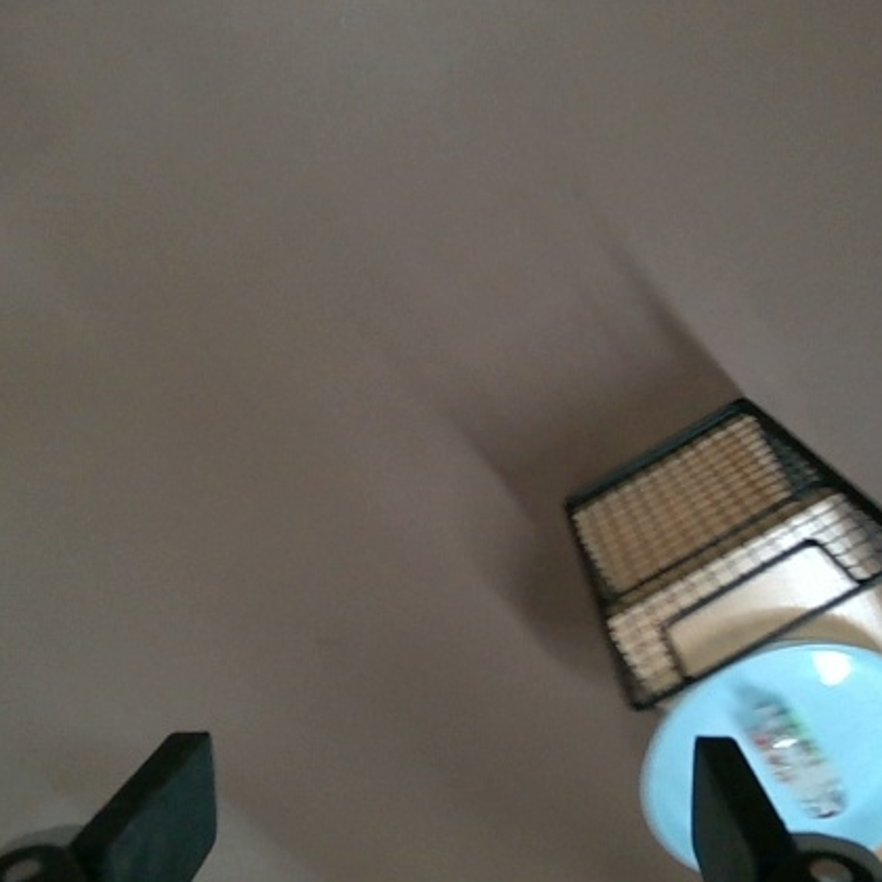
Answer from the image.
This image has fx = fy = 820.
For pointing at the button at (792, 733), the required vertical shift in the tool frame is down.
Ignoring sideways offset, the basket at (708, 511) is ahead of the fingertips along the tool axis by 34.8cm.
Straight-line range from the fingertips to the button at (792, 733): 41.4cm.
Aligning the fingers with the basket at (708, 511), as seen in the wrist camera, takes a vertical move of 0.8cm up.
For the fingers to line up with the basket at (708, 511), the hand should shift 13.8cm right.
